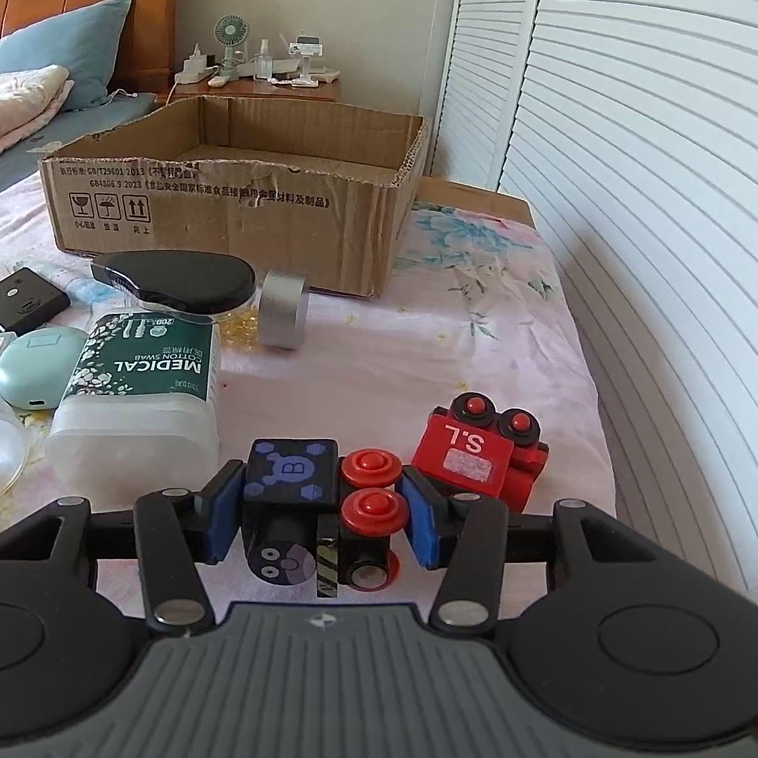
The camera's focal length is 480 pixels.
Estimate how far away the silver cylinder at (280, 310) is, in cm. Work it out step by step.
Real size ≈ 3.8 cm
Edges: (276, 348), (285, 272)
Size in pixels = √((285 − 276)² + (348 − 272)²) = 77 px
Depth = focal length × real size / size in pixels = 480 × 3.8 / 77 = 23.7 cm
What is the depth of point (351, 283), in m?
0.28
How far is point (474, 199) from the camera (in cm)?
45.0
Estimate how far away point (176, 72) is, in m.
1.25
